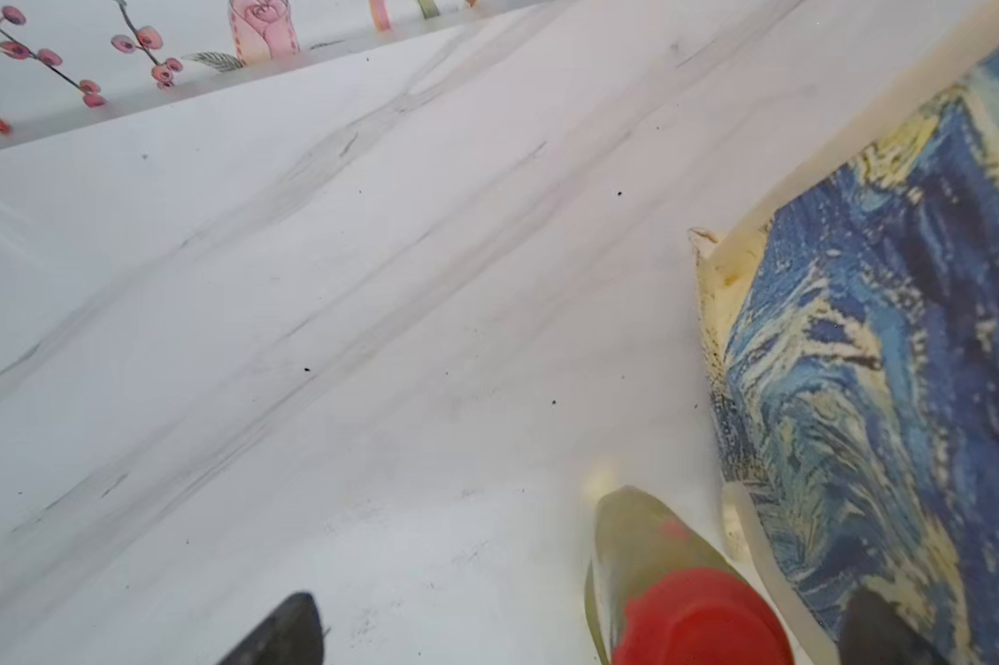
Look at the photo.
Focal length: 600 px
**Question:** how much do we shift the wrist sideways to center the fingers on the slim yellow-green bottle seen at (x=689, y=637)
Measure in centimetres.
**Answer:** 1.6 right

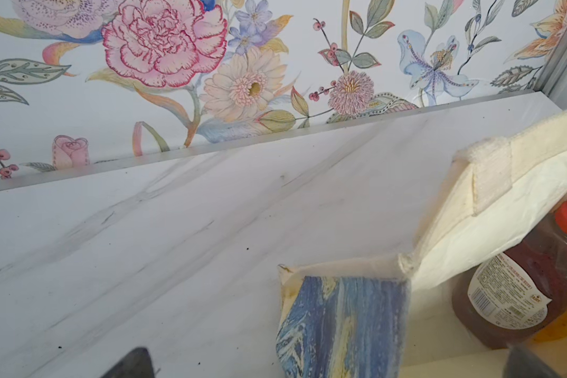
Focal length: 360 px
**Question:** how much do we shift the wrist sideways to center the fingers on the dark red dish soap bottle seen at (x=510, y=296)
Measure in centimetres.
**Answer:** 17.0 right

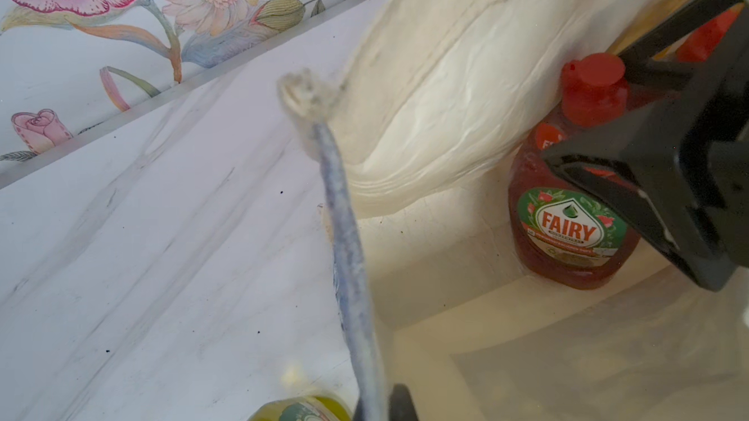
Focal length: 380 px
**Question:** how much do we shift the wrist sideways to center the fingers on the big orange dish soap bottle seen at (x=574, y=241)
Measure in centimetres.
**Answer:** 12.4 right

